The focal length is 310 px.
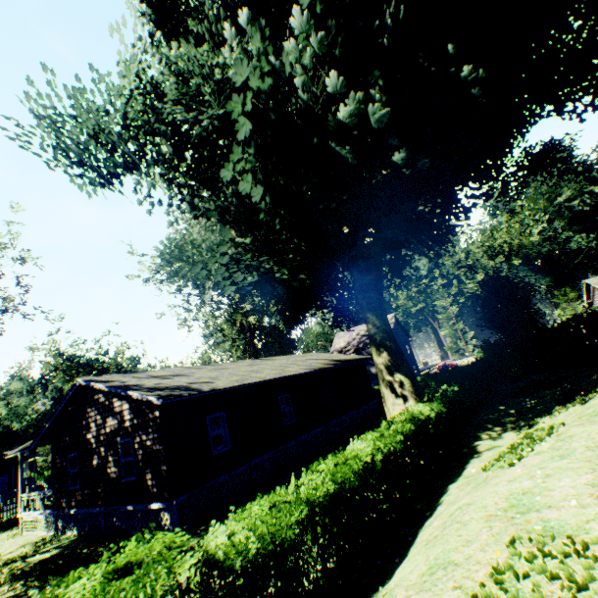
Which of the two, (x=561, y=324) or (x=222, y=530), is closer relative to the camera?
(x=222, y=530)

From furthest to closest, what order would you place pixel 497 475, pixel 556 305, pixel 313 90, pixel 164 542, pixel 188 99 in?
pixel 556 305
pixel 188 99
pixel 313 90
pixel 497 475
pixel 164 542

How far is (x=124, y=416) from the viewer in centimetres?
1330

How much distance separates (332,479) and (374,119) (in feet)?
24.1

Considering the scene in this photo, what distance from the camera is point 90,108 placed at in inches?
338

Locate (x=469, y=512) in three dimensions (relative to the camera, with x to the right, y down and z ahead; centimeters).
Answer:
(269, 337, 495)

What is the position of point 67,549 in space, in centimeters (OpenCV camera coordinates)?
(-939, 1016, 1290)

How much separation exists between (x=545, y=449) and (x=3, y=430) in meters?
87.9

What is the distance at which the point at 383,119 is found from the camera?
6.12 m

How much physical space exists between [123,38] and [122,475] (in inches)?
620

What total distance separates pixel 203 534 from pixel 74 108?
54.1ft

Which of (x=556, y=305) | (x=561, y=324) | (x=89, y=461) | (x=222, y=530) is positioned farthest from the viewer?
(x=556, y=305)

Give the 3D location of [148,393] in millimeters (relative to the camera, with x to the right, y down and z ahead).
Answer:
(-5595, 3521, 11779)

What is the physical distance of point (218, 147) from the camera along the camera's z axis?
38.7ft

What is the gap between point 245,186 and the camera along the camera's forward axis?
28.4 feet

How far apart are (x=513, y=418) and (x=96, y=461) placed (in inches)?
722

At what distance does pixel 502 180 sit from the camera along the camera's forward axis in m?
21.6

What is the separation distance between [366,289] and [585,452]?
1263 centimetres

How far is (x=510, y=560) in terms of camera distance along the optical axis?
11.3 feet

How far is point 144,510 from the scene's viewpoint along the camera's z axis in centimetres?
1213

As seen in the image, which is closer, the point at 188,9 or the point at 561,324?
the point at 188,9

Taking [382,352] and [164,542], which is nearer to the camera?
[164,542]

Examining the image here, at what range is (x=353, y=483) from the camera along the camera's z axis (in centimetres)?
658
